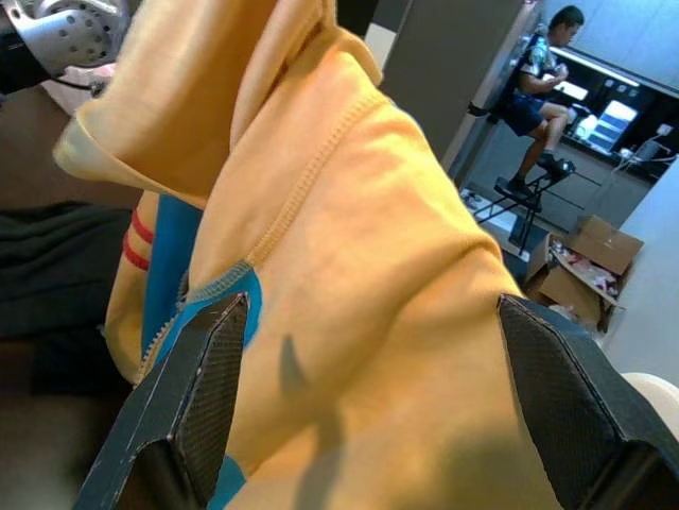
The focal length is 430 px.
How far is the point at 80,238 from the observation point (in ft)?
1.68

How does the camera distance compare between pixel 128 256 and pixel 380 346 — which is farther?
pixel 128 256

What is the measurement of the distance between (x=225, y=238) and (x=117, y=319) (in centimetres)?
28.5

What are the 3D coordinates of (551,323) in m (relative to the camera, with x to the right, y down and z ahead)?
(0.045, 0.015, 0.090)

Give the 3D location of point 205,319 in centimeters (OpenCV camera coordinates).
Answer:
(-2.8, 1.5, 9.2)

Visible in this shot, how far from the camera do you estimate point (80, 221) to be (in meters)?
0.53

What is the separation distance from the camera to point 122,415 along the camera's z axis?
7.3 cm

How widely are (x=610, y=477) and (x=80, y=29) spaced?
39.9 cm

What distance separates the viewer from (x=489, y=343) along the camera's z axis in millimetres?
118

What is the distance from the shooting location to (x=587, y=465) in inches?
2.85

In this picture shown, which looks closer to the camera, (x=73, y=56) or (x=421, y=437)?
(x=421, y=437)

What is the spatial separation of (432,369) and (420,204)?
5.2cm

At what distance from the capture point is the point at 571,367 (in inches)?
3.12

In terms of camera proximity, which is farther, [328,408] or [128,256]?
[128,256]

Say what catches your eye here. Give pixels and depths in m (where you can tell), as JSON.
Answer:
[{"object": "cream cloth", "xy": [361, 245], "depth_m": 0.145}, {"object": "person", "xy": [536, 96]}]

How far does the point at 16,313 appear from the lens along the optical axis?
0.44 metres

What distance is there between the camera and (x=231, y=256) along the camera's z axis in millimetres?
201

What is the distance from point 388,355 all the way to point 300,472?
60 mm
